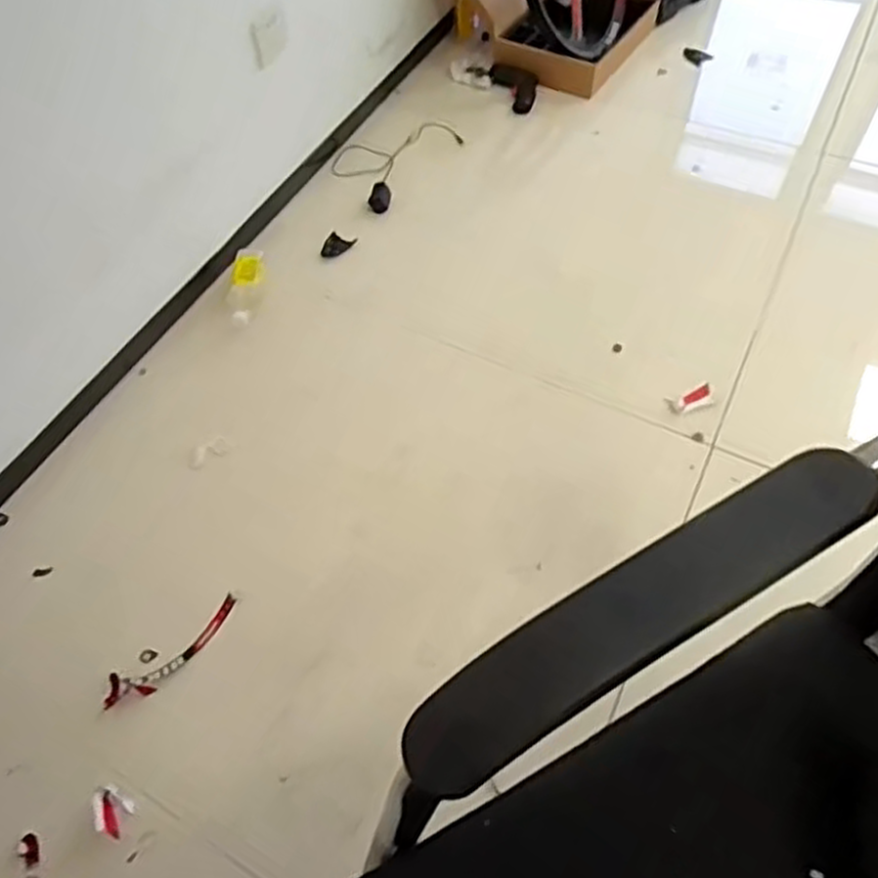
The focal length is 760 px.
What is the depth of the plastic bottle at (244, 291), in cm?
141.6
